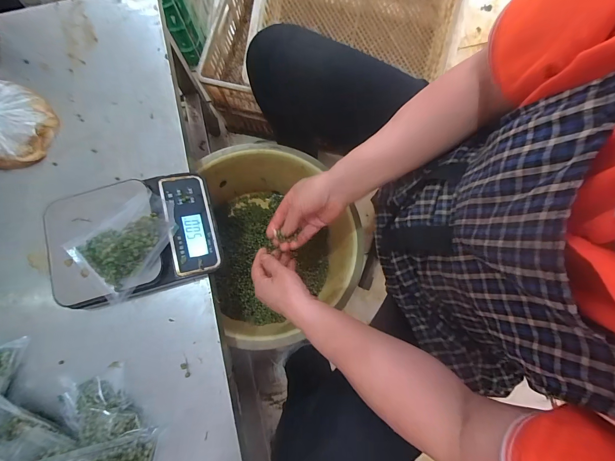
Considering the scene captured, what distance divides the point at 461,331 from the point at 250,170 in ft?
1.577

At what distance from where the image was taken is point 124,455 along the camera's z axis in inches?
14.41

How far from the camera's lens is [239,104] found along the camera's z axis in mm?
830

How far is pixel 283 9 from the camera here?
78.7cm

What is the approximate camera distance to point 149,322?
42.7 cm

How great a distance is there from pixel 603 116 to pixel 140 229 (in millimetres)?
431

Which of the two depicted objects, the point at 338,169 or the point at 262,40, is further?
the point at 262,40

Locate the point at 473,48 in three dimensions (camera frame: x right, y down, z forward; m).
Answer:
(0.585, -0.642, 1.052)

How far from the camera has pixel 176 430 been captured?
0.400 m

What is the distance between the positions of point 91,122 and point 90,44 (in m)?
0.149

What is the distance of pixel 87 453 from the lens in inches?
13.57

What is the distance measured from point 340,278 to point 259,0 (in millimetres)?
624

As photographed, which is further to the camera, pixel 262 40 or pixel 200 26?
pixel 200 26

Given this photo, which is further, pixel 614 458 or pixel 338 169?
pixel 338 169

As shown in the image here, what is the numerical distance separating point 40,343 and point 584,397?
62.2cm

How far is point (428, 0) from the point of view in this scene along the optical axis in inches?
30.99

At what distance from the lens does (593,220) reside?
0.185 m

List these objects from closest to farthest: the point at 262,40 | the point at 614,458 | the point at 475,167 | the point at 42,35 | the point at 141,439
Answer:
the point at 614,458 → the point at 475,167 → the point at 141,439 → the point at 262,40 → the point at 42,35

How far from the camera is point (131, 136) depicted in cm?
48.5

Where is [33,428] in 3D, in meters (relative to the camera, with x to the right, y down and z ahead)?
(-0.343, 0.248, 0.374)

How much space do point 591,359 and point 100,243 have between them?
1.532ft

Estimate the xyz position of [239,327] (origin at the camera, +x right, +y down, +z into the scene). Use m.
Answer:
(-0.129, 0.186, 0.570)

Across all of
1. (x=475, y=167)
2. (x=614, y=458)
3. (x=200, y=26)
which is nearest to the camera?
(x=614, y=458)
